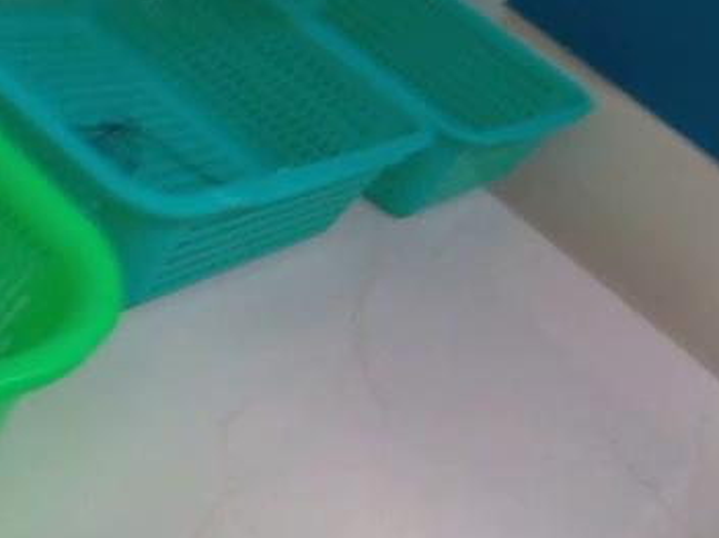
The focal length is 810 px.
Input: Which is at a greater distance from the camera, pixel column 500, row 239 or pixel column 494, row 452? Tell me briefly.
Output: Pixel column 500, row 239, by depth.
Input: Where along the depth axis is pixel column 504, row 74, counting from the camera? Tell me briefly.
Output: Close to 78.1 cm.
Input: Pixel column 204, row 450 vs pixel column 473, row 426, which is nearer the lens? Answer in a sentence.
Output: The closer one is pixel column 204, row 450.
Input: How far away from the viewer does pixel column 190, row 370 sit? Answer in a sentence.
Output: Pixel column 190, row 370 sits about 43.9 cm away.
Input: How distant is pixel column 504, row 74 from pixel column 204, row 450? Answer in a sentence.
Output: They're about 51.6 cm apart.
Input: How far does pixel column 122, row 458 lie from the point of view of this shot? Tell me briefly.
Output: Depth: 38.0 cm.
